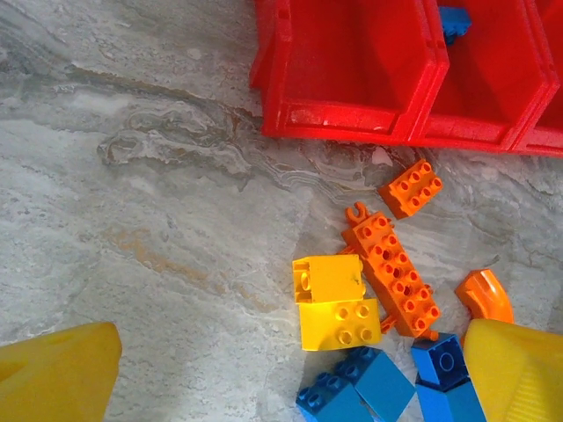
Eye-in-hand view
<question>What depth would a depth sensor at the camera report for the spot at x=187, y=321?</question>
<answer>22.4 centimetres</answer>
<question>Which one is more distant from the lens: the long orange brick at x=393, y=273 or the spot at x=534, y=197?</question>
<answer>the spot at x=534, y=197</answer>
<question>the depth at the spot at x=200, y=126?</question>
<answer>25.8 centimetres</answer>
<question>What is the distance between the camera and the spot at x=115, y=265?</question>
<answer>21.7 centimetres</answer>
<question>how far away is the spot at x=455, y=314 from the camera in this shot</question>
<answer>29.8 centimetres</answer>
